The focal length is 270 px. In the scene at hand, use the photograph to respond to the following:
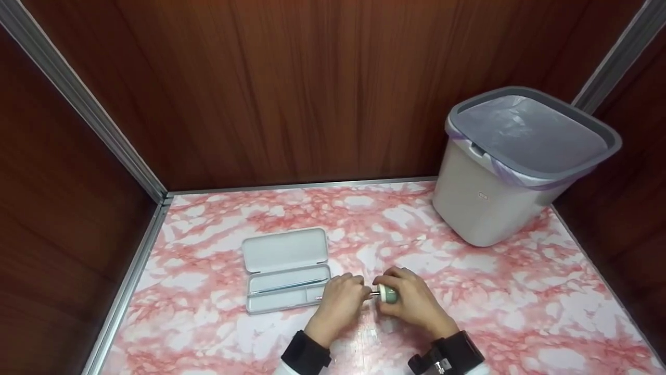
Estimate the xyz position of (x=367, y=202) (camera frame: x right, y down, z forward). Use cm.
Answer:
(11.8, 3.8, 80.4)

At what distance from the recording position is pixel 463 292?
24.64 inches

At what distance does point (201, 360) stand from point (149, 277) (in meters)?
0.257

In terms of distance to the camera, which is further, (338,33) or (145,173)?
(145,173)

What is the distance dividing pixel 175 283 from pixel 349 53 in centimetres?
67.5

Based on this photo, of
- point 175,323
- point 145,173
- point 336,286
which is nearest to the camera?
point 336,286

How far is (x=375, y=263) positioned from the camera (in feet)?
2.242

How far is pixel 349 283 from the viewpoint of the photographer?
20.74 inches

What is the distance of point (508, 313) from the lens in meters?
0.596

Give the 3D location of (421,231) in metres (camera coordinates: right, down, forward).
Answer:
(0.253, 0.110, 0.735)

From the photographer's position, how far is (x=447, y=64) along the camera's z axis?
0.619m

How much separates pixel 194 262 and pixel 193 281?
0.173 feet

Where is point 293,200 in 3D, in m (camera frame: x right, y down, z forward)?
(-0.103, 0.031, 0.822)

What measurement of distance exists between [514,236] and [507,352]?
0.291 metres

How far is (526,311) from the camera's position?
59.5 centimetres

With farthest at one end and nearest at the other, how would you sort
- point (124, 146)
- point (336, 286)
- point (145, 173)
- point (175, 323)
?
point (145, 173) → point (124, 146) → point (175, 323) → point (336, 286)

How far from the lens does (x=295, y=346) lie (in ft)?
1.535

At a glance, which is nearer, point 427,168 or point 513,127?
point 513,127

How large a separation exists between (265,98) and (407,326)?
0.611 metres

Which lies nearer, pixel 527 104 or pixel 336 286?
pixel 336 286

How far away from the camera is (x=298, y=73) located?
621 mm

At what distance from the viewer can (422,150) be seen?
2.629ft

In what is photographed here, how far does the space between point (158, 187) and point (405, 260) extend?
771 mm
